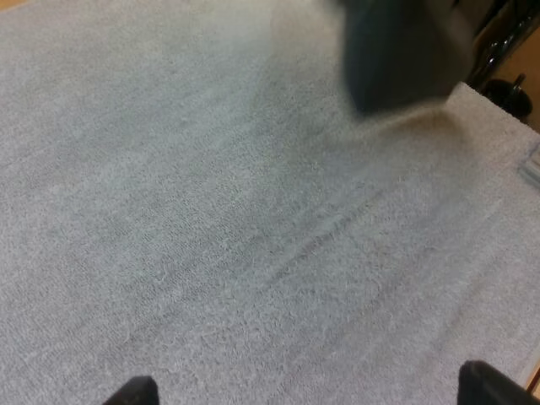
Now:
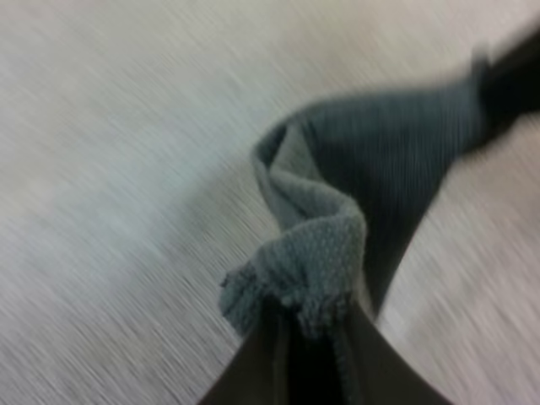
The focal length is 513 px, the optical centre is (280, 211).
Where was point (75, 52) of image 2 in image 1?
[42, 82]
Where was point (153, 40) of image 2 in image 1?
[92, 70]
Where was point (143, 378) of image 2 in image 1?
[100, 264]
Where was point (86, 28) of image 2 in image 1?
[47, 66]
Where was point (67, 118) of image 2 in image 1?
[40, 122]
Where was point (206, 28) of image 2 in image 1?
[127, 59]
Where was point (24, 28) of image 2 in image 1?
[8, 70]
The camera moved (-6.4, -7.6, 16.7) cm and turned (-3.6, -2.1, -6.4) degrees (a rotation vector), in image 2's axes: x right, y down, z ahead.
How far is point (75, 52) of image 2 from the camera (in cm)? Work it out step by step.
Same point in image 1: (42, 82)
Lens distortion: small
Without the rotation = (42, 82) rotated by (3.6, 2.1, 6.4) degrees = (78, 25)
Parallax in y = 25 − 52 = -27 px
Pixels from centre = 25 − 211 = -186 px
Depth = (focal length × move down − pixels from centre × move ahead) / parallax = (513 × (-7.6) − (-186) × 16.7) / (-27) = (-3898.8 − (-3106.2)) / (-27) = -792.6 / (-27) = 29.4 cm
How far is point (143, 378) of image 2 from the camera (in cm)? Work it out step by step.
Same point in image 1: (100, 264)
Lens distortion: small
Without the rotation = (100, 264) rotated by (3.6, 2.1, 6.4) degrees = (118, 212)
Parallax in y = 212 − 378 = -166 px
Pixels from centre = 212 − 211 = 1 px
Depth = (focal length × move down − pixels from centre × move ahead) / parallax = (513 × (-7.6) − 1 × 16.7) / (-166) = (-3898.8 − 16.7) / (-166) = -3915.5 / (-166) = 23.6 cm
